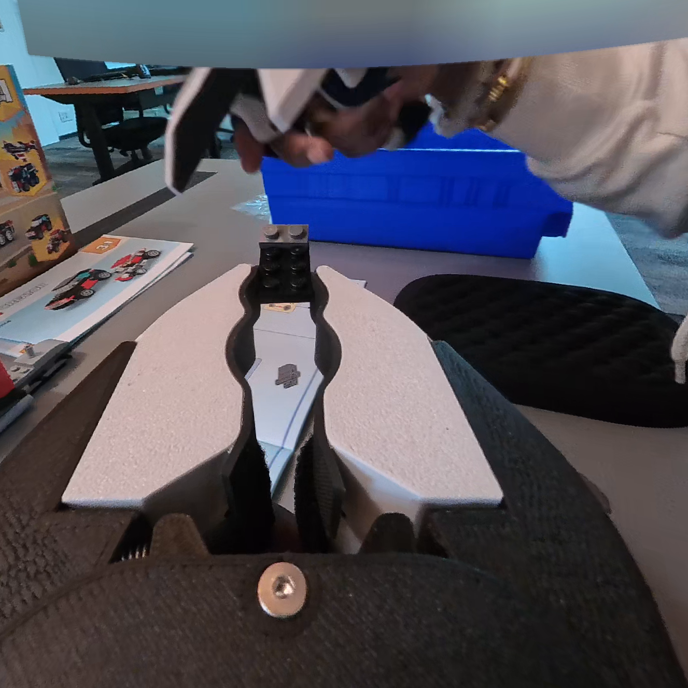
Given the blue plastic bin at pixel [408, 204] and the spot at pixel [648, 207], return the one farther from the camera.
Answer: Probably the blue plastic bin at pixel [408, 204].
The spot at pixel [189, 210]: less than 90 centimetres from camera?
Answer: Yes
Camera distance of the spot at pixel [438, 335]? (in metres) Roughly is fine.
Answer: I'd estimate 0.29 metres.
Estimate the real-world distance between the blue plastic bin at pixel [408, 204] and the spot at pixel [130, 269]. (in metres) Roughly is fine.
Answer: It's about 0.29 metres.
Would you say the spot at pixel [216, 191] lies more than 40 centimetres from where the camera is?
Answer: Yes
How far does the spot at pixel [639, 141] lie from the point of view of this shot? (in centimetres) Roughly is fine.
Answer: 26 centimetres.
